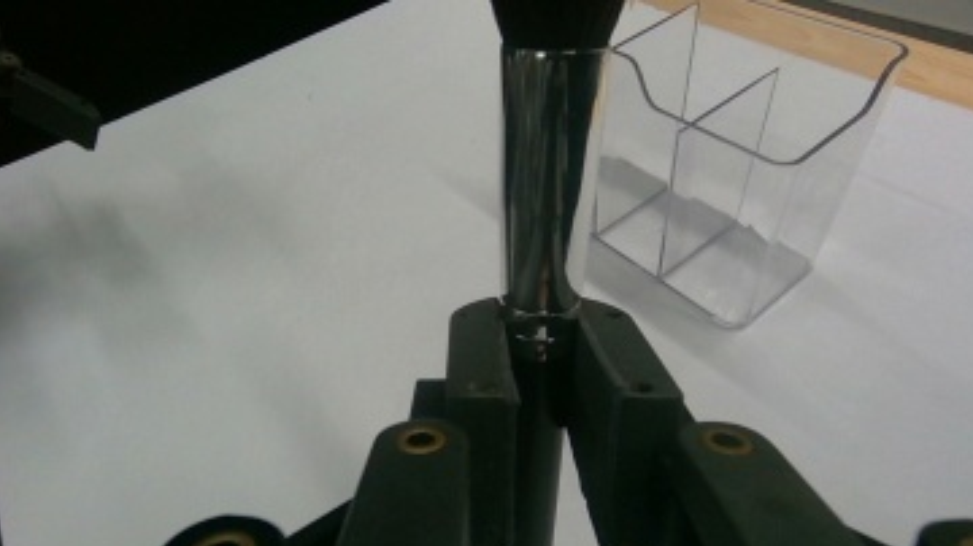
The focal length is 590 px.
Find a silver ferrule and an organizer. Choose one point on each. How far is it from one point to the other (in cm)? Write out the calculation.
Silver ferrule: at (550, 79), depth ≈ 7.4 cm
Organizer: at (750, 85), depth ≈ 22.3 cm
Difference in the image plane ≈ 11.2 cm
Depth difference = 22.3 - 7.4 = 14.9 cm
Straight-line distance = √(difference in the image plane² + depth difference²) = √(11.2² + 14.9²) = 18.6 cm
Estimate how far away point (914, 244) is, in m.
0.27
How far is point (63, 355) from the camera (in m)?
0.30
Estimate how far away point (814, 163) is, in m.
0.19
